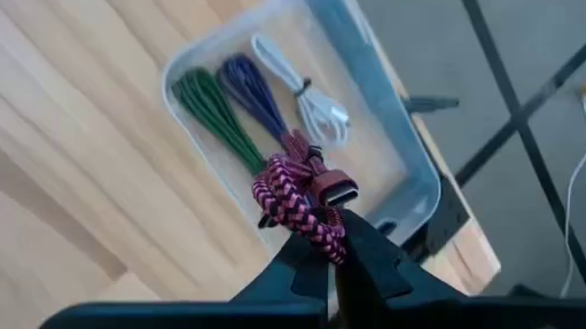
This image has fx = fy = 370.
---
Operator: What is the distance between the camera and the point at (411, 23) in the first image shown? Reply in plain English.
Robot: The point at (411, 23) in the first image shown is at a depth of 130.9 centimetres.
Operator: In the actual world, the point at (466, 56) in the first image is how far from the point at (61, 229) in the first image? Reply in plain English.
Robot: The real-world distance between the point at (466, 56) in the first image and the point at (61, 229) in the first image is approximately 150.6 centimetres.
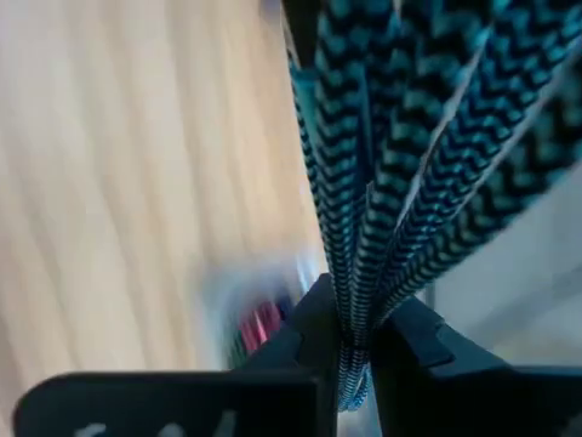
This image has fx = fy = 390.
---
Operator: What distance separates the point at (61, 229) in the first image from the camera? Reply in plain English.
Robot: The camera sees the point at (61, 229) in the first image at a depth of 26.5 centimetres.
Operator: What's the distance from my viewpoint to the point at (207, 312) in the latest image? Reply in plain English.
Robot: From the lens, the point at (207, 312) in the latest image is about 28.2 centimetres away.
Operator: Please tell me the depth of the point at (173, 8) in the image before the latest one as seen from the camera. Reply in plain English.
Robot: Relative to the camera, the point at (173, 8) in the image before the latest one sits at a depth of 27.5 centimetres.
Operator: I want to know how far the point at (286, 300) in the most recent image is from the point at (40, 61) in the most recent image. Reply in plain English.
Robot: The 3D distance between the point at (286, 300) in the most recent image and the point at (40, 61) in the most recent image comes to 22.2 centimetres.
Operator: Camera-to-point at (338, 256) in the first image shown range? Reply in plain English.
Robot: The z-distance from the camera to the point at (338, 256) in the first image shown is 8.1 centimetres.
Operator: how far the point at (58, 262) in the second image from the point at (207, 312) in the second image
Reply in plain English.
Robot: In the real scene, the point at (58, 262) in the second image and the point at (207, 312) in the second image are separated by 9.8 centimetres, point to point.
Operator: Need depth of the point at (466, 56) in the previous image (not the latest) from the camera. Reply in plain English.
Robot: The point at (466, 56) in the previous image (not the latest) sits 142.5 centimetres from the camera.
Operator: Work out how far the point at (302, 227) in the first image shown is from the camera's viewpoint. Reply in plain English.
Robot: From where the picture was taken, the point at (302, 227) in the first image shown is about 8.2 centimetres away.
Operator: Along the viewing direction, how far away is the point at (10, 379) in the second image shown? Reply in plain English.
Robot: The z-distance from the camera to the point at (10, 379) in the second image shown is 22.8 centimetres.
